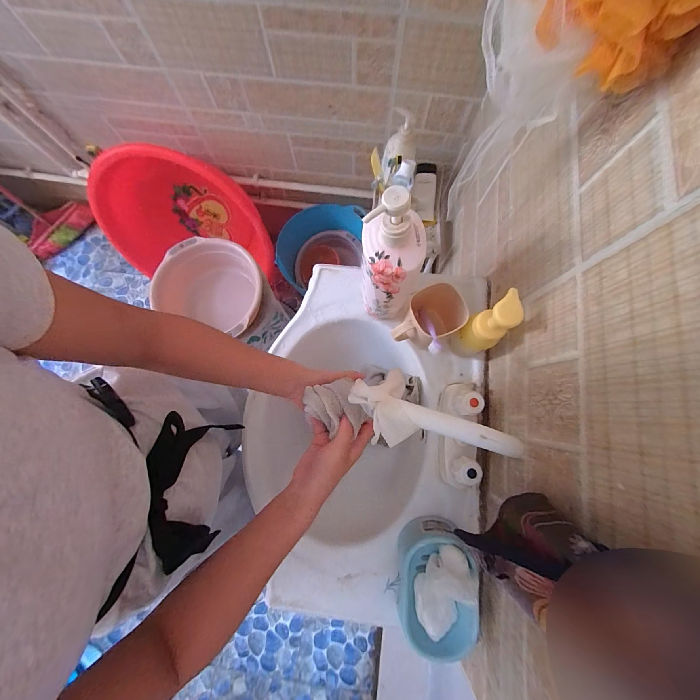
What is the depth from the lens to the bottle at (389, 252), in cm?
39.7
